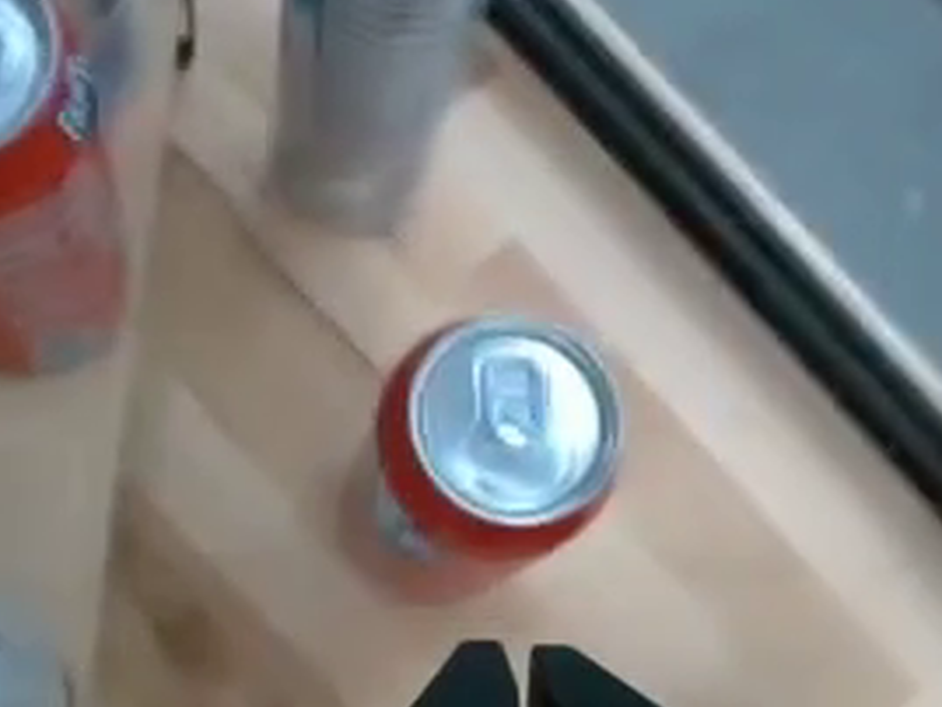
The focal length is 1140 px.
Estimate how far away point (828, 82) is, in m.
1.473
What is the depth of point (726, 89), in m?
1.443
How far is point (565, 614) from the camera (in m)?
0.401
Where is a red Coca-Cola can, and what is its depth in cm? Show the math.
Position in the image: (492, 463)
Opposite edges: (374, 424), (602, 505)
Span in pixels = sqrt((602 - 374)^2 + (505 - 424)^2) = 242 px
Real span ≈ 6.0 cm
Depth = focal length * real span / span in pixels = 1140 * 6.0 / 242 = 28.3 cm
